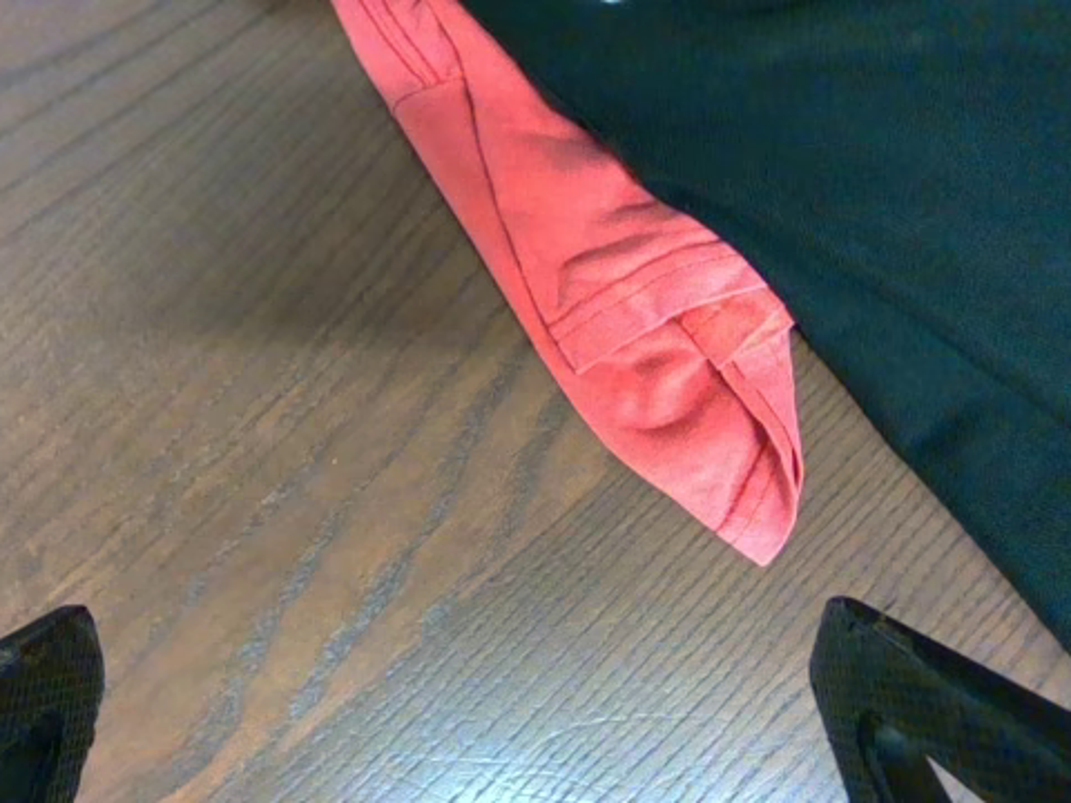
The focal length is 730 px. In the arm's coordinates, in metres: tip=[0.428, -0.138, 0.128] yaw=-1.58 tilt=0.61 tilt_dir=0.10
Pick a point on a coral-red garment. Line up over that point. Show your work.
Coral-red garment: pixel (652, 320)
Spot straight below the gripper: (483, 584)
Gap right in the image ~ 0.050 m
Gap up in the image ~ 0.078 m
Image right, in the arm's axes = (cos(yaw), sin(yaw)) = (cos(-1.58), sin(-1.58)) = (-0.009, -1.000)
Image up, in the arm's axes = (-sin(yaw), cos(yaw)) = (1.000, -0.009)
Move = gap right * image right + gap up * image up = 0.050 * (-0.009, -1.000) + 0.078 * (1.000, -0.009) = (0.078, -0.051) m
Goal = tip + move = (0.428, -0.138) + (0.078, -0.051) = (0.506, -0.189) m
Distance to move = sqrt(0.078**2 + (-0.051)**2) = 0.093 m
Lined up to begin with (within 0.02 m)? 0.093 >= 0.02, so no
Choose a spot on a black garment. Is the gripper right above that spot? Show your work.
Black garment: pixel (915, 143)
Spot straight below the gripper: (483, 584)
Gap right in the image ~ 0.137 m
Gap up in the image ~ 0.138 m
Image right, in the arm's axes = (cos(yaw), sin(yaw)) = (cos(-1.58), sin(-1.58)) = (-0.009, -1.000)
Image up, in the arm's axes = (-sin(yaw), cos(yaw)) = (1.000, -0.009)
Move = gap right * image right + gap up * image up = 0.137 * (-0.009, -1.000) + 0.138 * (1.000, -0.009) = (0.137, -0.138) m
Goal = tip + move = (0.428, -0.138) + (0.137, -0.138) = (0.565, -0.276) m
Distance to move = sqrt(0.137**2 + (-0.138)**2) = 0.194 m
Lined up (within 0.02 m)? 0.194 >= 0.02, so no
